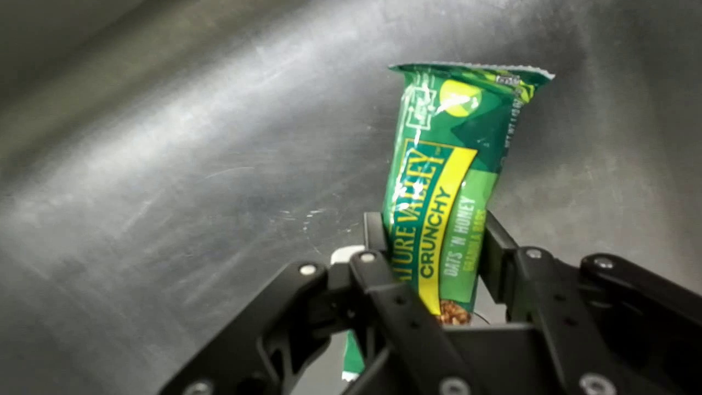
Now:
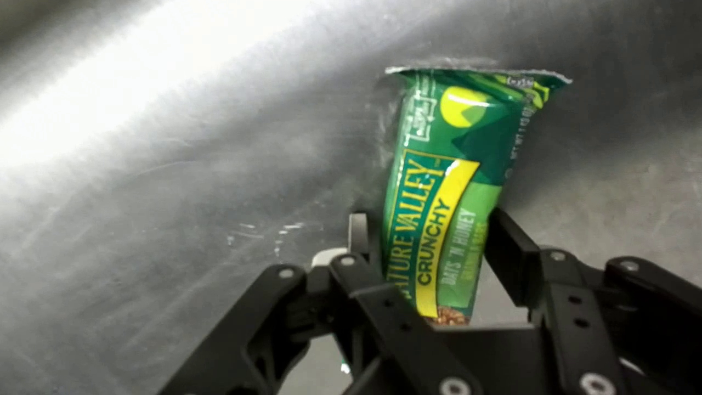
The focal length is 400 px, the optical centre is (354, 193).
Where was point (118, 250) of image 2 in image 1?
[191, 231]
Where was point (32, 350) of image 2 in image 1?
[123, 307]
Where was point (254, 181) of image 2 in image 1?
[290, 180]
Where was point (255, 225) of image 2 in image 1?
[290, 211]
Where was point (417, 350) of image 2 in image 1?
on the gripper
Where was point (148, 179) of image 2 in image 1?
[216, 180]
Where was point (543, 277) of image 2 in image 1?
on the gripper
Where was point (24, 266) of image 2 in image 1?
[122, 244]
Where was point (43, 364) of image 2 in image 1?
[131, 318]
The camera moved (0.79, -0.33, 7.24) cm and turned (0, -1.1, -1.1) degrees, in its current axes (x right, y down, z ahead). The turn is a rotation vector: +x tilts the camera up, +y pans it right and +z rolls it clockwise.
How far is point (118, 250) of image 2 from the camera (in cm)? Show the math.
Same point in image 1: (191, 231)
Lens distortion: small
Without the rotation = (191, 231) rotated by (0, 1.1, 1.1) degrees = (199, 228)
Shift in x = 199 - 118 = 81 px
Pixels from centre = 199 - 354 = -155 px
Depth = (focal length × move right - pixels from centre × move ahead) / shift = (400 × 0.79 - (-155) × 7.24) / 81 = (316 - (-1122.2)) / 81 = 1438.2 / 81 = 17.8 cm
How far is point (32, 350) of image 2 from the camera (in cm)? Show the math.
Same point in image 1: (123, 307)
Lens distortion: small
Without the rotation = (123, 307) rotated by (0, 1.1, 1.1) degrees = (131, 301)
Shift in x = 131 - 32 = 99 px
Pixels from centre = 131 - 354 = -223 px
Depth = (focal length × move right - pixels from centre × move ahead) / shift = (400 × 0.79 - (-223) × 7.24) / 99 = (316 - (-1614.52)) / 99 = 1930.52 / 99 = 19.5 cm
